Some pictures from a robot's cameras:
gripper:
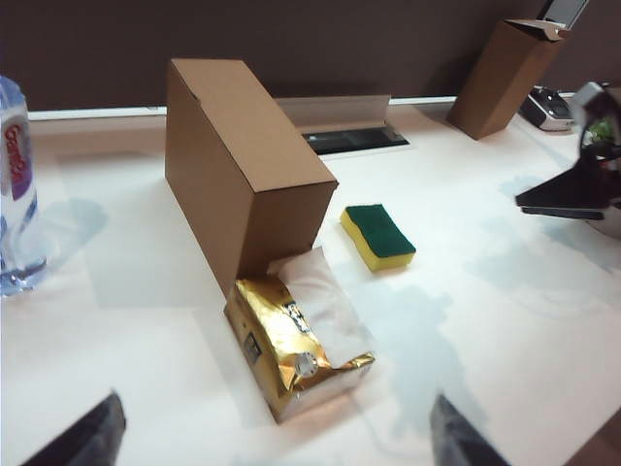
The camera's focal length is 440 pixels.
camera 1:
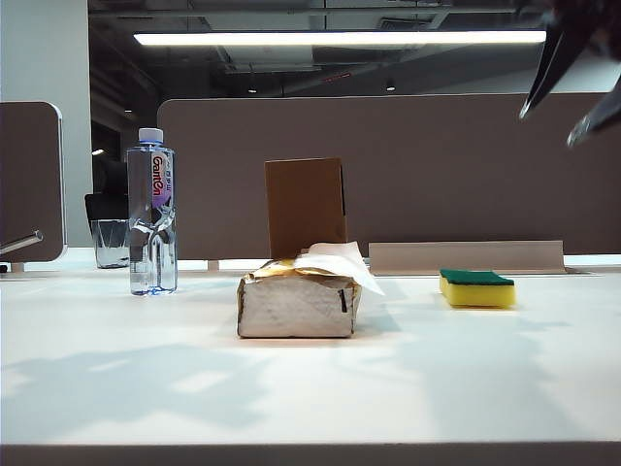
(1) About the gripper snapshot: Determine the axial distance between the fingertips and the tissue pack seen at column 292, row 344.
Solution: The tissue pack seen at column 292, row 344 is 0.247 m ahead.
